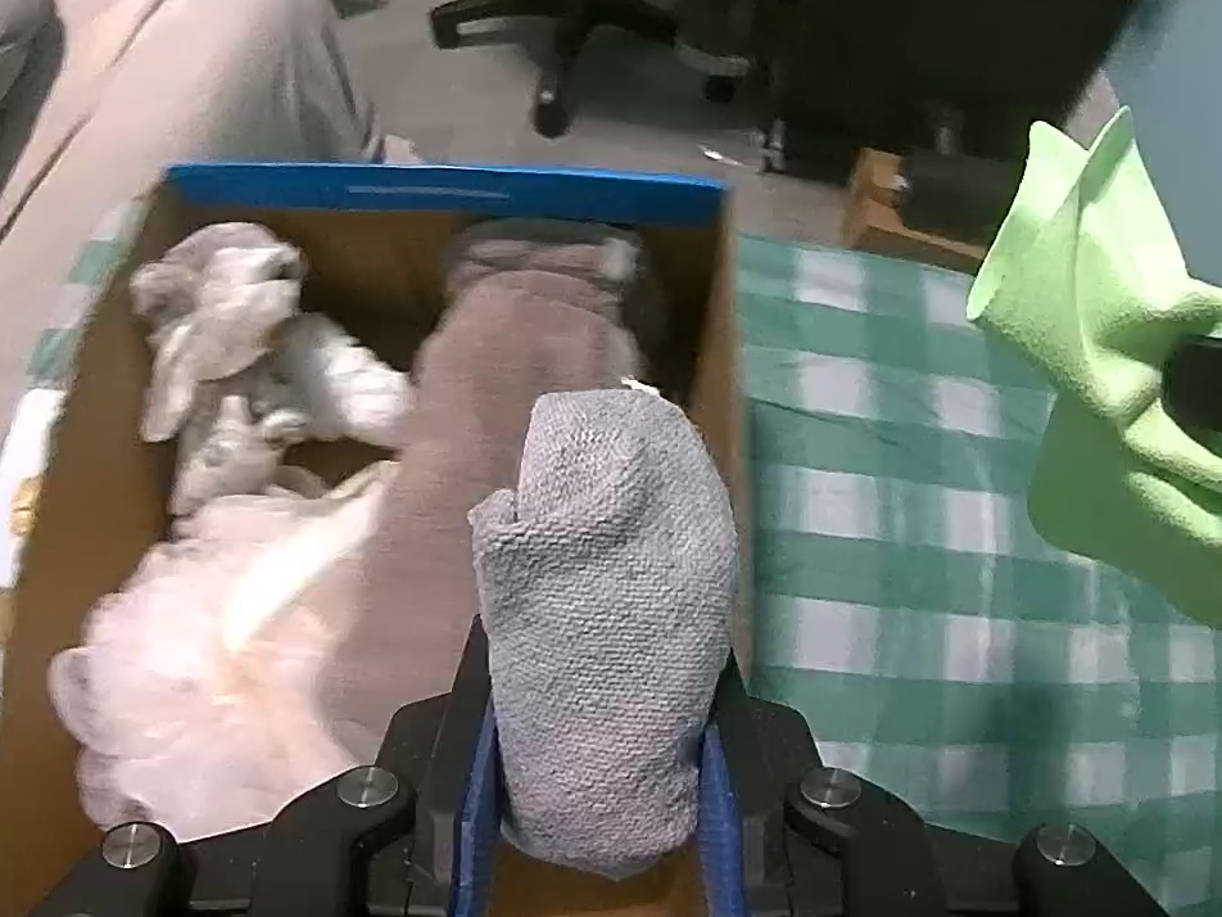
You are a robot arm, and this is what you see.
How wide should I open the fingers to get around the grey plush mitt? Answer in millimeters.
Close to 29 mm.

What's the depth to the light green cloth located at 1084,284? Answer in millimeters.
It's about 132 mm away.

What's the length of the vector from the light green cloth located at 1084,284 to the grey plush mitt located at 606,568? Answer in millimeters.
About 114 mm apart.

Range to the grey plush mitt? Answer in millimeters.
Estimated at 90 mm.

